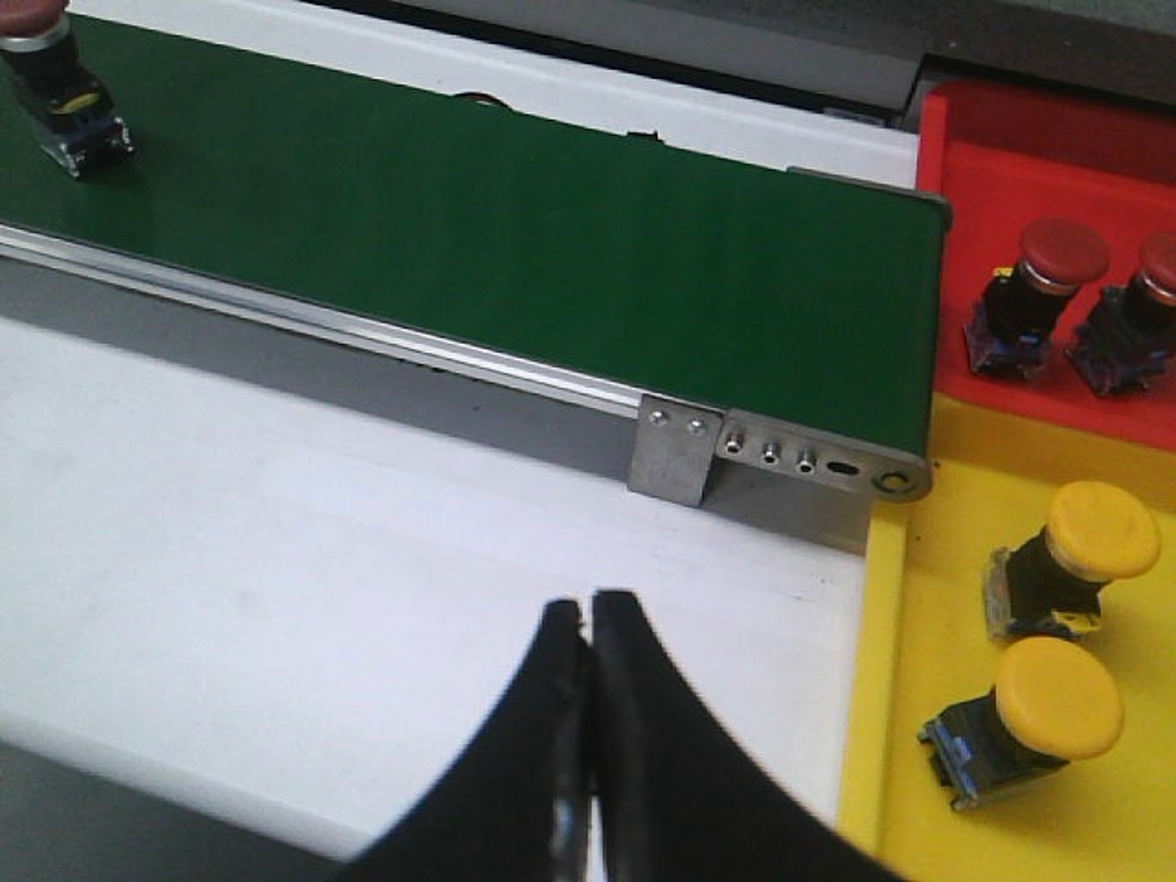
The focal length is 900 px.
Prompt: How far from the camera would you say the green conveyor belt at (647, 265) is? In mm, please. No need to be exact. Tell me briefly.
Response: Depth: 392 millimetres.

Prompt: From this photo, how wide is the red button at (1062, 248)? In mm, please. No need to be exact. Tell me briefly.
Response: That'd be about 36 millimetres.

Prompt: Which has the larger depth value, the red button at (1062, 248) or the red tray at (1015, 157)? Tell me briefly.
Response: The red tray lies farther out.

